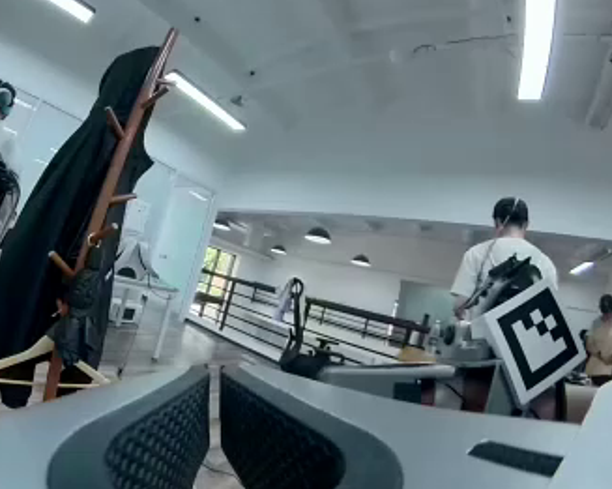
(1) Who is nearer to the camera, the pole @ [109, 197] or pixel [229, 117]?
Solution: the pole @ [109, 197]
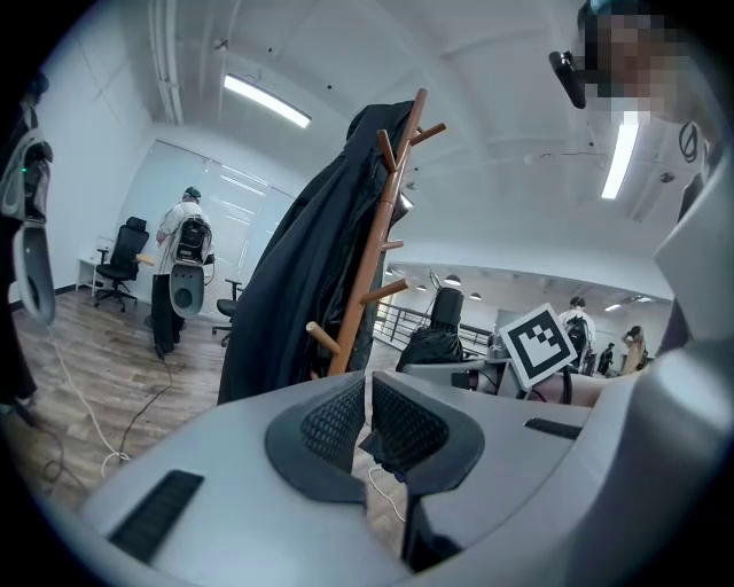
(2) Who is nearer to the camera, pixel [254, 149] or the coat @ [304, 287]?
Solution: the coat @ [304, 287]
